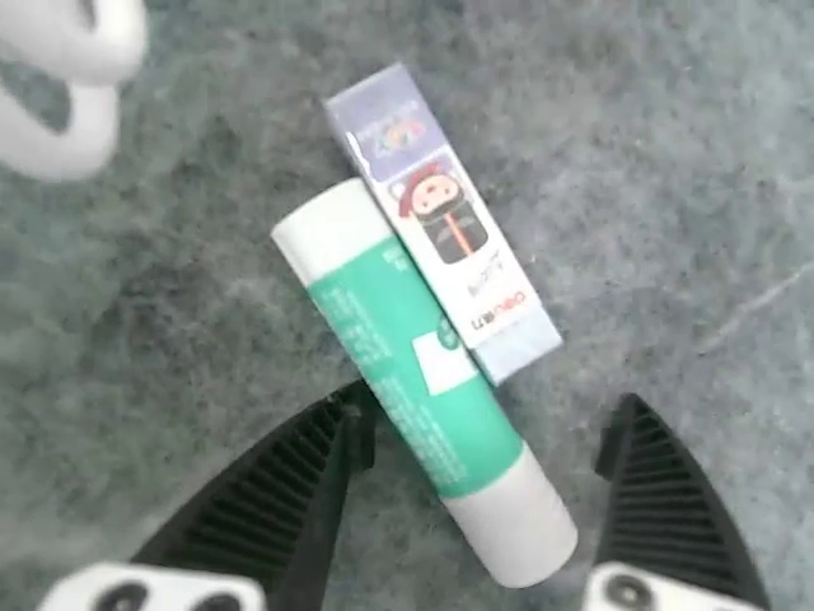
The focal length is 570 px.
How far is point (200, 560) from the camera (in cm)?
8.1
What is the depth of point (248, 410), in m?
0.117
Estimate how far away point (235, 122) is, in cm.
11.4
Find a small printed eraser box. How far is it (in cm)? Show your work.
Location: (439, 223)
Endpoints: (360, 83), (527, 363)
Span in pixels = sqrt((527 - 360)**2 + (363 - 83)**2) = 326 px
Real span ~ 6.2 cm
Distance = focal length * real span / span in pixels = 570 * 6.2 / 326 = 10.8 cm
